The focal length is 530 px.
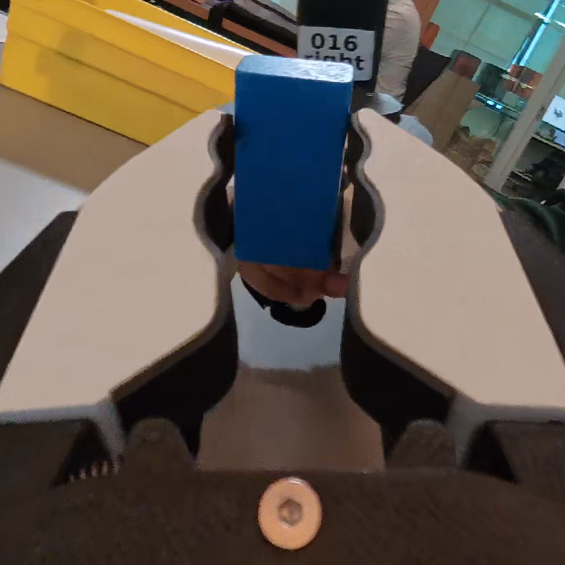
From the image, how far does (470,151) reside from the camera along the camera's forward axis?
14.660ft

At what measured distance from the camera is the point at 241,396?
271 mm

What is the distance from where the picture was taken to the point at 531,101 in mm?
3732

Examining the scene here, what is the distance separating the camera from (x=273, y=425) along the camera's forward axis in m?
0.27

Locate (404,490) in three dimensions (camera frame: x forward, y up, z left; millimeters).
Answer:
(58, -19, -12)

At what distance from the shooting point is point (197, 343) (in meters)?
0.07

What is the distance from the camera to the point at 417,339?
0.07 m

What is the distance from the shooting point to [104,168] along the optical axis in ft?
1.34

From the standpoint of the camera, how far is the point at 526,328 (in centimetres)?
7.5

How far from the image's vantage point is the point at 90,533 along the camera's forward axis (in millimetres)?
57
